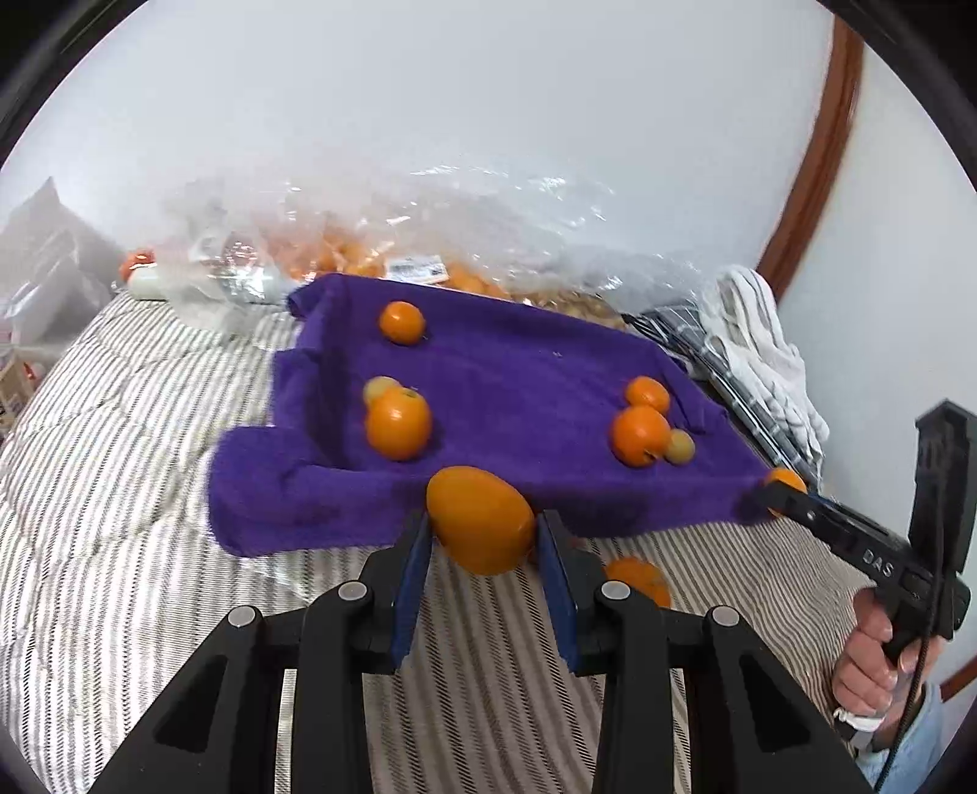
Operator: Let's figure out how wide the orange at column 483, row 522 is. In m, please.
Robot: 0.040 metres
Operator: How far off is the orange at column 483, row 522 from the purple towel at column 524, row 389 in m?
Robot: 0.178 metres
